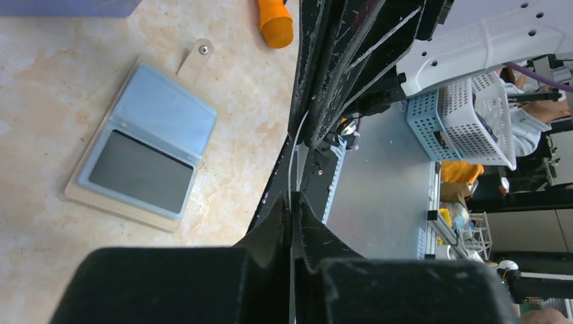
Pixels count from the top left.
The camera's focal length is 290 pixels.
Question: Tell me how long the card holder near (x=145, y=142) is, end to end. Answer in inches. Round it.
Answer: Roughly 6 in

